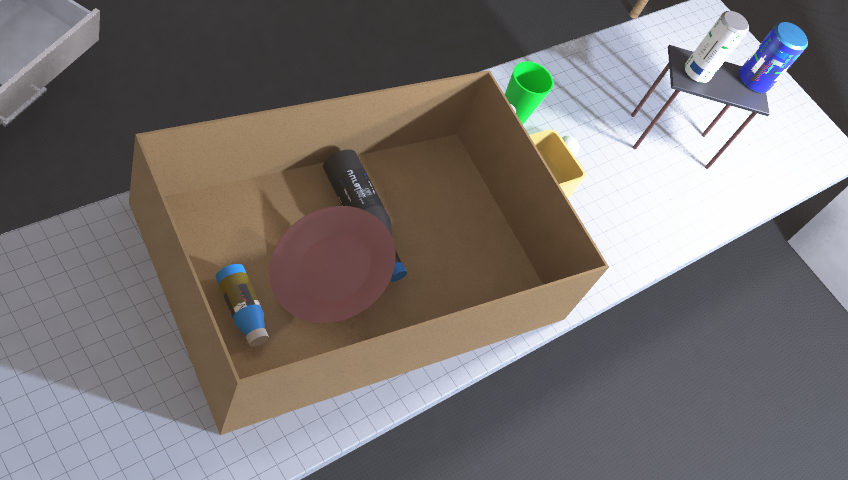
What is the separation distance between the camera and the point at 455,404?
219.6 cm

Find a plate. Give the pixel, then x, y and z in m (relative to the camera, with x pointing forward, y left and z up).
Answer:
[332, 264], at (1.531, 0.141, -0.038)

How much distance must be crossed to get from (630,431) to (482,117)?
948 mm

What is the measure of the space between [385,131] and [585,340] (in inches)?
37.28

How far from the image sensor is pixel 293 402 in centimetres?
139.1

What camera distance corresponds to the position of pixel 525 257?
169.2 cm

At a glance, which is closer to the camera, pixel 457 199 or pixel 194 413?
pixel 194 413

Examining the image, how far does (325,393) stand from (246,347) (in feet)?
0.45

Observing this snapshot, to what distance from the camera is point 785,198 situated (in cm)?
197.0

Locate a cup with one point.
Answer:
(528, 88)

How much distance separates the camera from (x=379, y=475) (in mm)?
2054

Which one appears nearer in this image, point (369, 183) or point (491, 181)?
point (369, 183)

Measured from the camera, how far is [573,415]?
2.27 metres

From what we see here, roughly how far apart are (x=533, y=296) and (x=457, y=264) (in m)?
0.21

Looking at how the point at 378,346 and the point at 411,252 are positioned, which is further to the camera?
the point at 411,252

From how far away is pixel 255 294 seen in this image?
1.47 metres

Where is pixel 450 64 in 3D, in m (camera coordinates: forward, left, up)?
(2.768, -0.074, 0.488)

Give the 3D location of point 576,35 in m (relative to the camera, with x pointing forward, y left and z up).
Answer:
(2.995, -0.459, 0.615)

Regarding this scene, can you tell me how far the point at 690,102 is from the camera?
6.700ft
